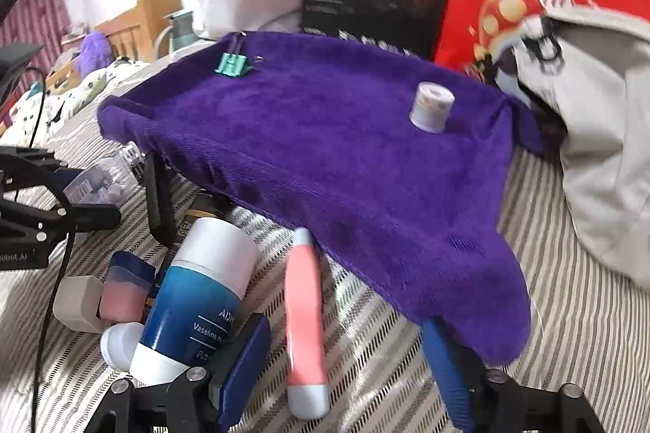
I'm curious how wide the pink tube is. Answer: 1.6 cm
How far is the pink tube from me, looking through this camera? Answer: 11.4 cm
